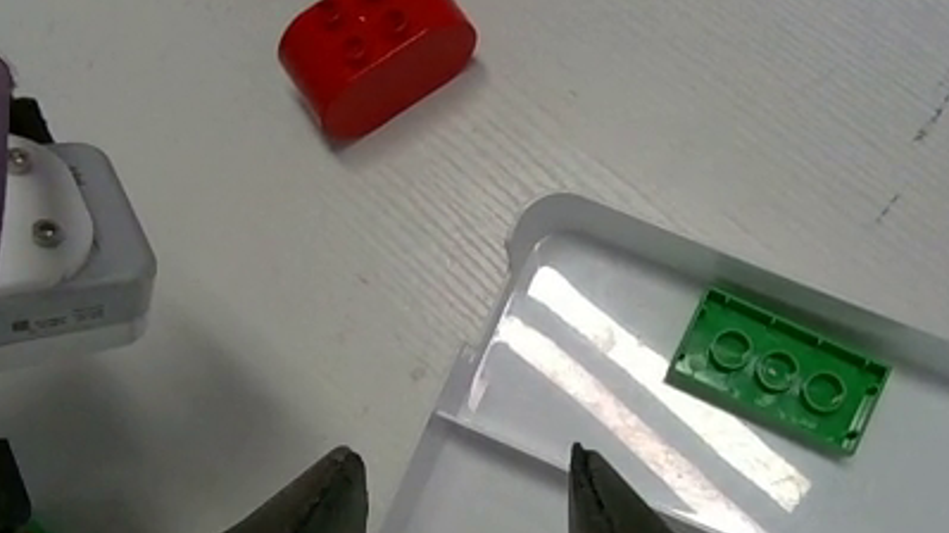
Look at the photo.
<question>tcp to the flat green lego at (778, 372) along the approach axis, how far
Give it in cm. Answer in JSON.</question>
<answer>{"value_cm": 11.0}</answer>
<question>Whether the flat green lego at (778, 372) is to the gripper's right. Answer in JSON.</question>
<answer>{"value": true}</answer>
